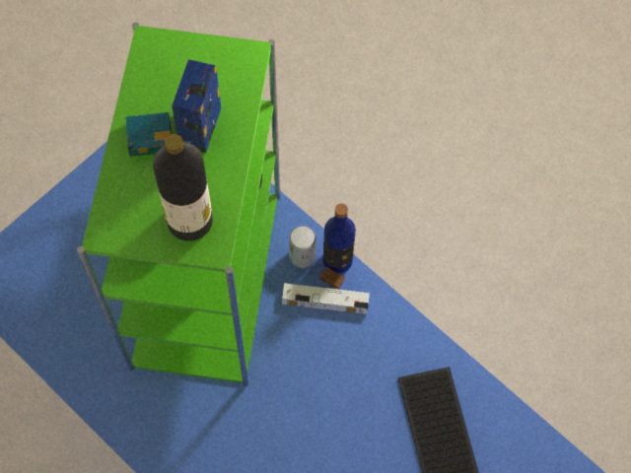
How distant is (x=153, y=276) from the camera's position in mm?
2469

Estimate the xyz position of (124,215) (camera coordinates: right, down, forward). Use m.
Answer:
(-0.365, -0.041, 2.264)

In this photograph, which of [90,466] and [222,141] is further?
[90,466]

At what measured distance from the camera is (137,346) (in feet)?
9.523

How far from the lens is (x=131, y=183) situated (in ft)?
7.519

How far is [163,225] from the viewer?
2.257 meters

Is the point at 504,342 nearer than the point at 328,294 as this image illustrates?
No

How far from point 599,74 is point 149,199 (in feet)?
8.249

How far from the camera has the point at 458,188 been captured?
4132 mm

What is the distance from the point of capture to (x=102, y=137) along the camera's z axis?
420.0 centimetres

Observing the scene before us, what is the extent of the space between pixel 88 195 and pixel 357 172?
130.3cm

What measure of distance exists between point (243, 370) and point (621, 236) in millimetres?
1813

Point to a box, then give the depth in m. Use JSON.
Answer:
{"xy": [197, 104], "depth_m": 2.182}

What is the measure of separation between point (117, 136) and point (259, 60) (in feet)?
1.077

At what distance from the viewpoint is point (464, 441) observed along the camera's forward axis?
2813 mm

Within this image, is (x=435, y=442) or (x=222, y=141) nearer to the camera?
(x=222, y=141)

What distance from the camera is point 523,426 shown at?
112.10 inches

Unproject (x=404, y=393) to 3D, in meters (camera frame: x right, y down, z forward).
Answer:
(0.216, 0.380, 2.863)
